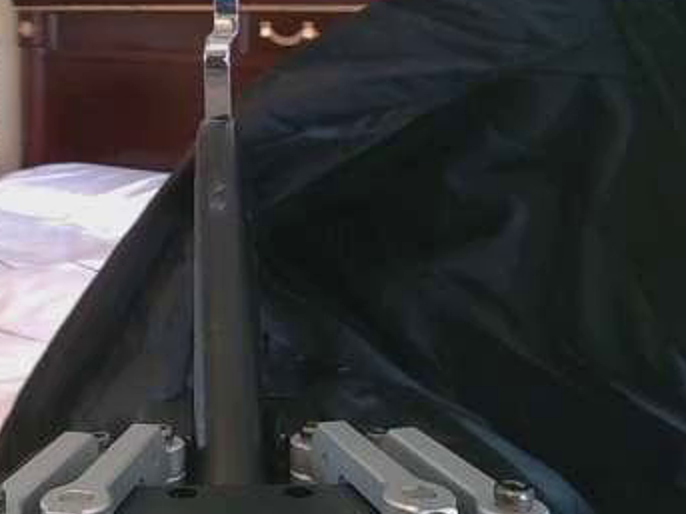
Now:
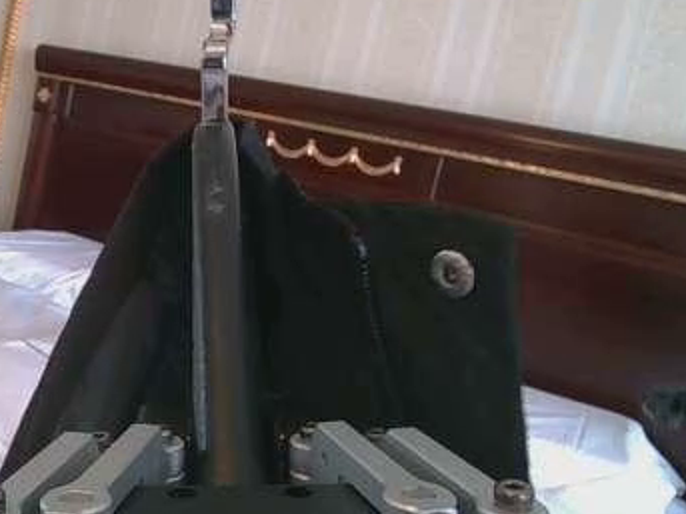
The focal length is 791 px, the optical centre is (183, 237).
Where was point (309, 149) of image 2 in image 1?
[306, 32]
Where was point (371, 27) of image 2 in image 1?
out of view
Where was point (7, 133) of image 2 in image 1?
out of view
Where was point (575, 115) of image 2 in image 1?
out of view
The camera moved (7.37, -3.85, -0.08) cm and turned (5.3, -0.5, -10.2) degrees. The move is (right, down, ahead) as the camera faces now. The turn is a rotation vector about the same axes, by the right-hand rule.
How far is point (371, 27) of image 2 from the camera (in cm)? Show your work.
In image 1: out of view, so can't triangulate
Estimated depth ≈ 188.3 cm
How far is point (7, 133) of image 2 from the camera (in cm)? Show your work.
In image 1: out of view, so can't triangulate
Estimated depth ≈ 252.3 cm
